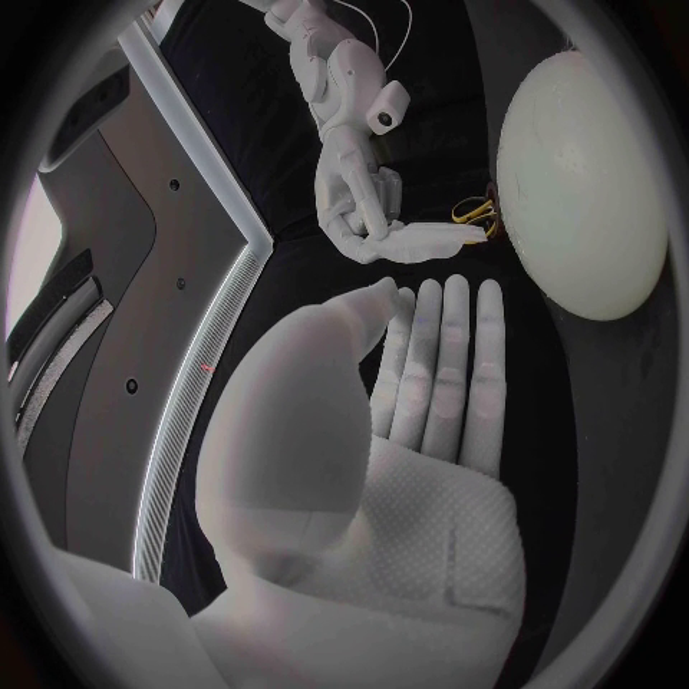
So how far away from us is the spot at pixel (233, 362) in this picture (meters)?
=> 1.085
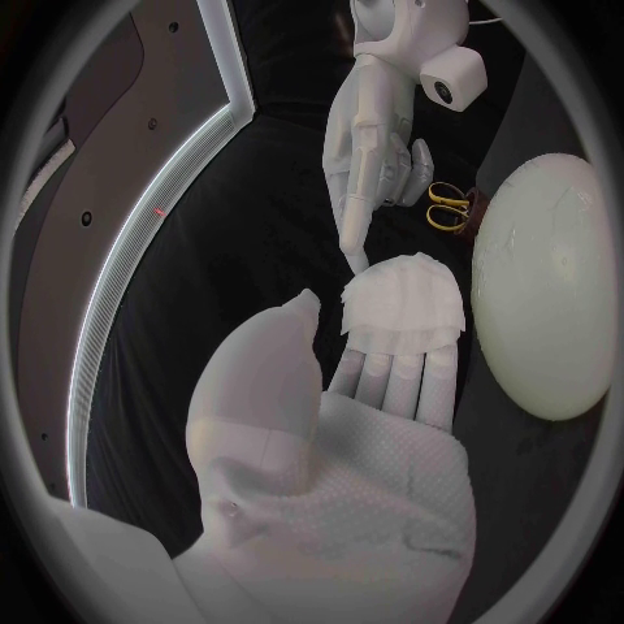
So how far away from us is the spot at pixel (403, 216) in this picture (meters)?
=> 0.635
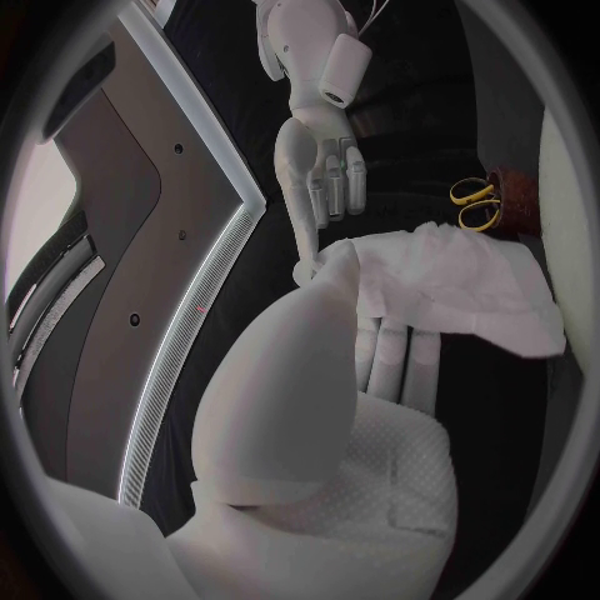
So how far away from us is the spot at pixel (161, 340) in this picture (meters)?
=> 0.981
